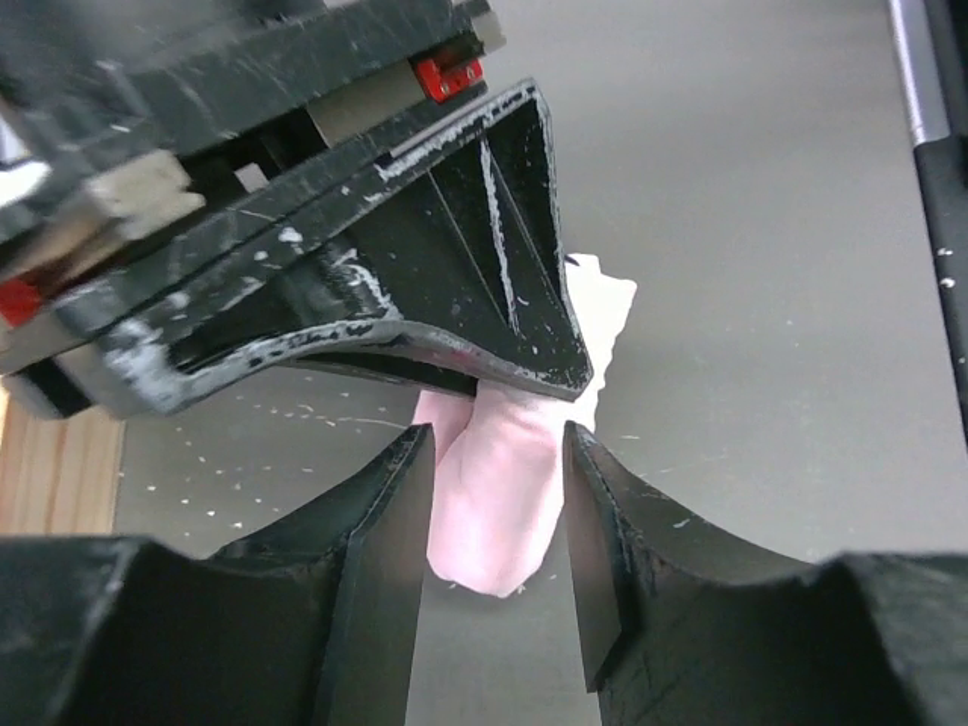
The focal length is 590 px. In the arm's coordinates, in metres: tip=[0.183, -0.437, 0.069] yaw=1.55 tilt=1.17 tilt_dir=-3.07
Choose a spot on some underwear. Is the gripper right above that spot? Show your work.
Underwear: pixel (492, 515)
Spot straight below the gripper: (504, 446)
Offset right in the image ~ -0.005 m
Offset up in the image ~ -0.017 m
Image right, in the arm's axes = (cos(yaw), sin(yaw)) = (cos(1.55), sin(1.55)) = (0.021, 1.000)
Image up, in the arm's axes = (-sin(yaw), cos(yaw)) = (-1.000, 0.021)
Move = offset right * image right + offset up * image up = -0.005 * (0.021, 1.000) + (-0.017) * (-1.000, 0.021) = (0.017, -0.005) m
Target = tip + move = (0.183, -0.437) + (0.017, -0.005) = (0.200, -0.442) m
Length of the move = sqrt(0.017**2 + (-0.005)**2) = 0.018 m
Lined up (within 0.02 m)? 0.018 < 0.02, so yes
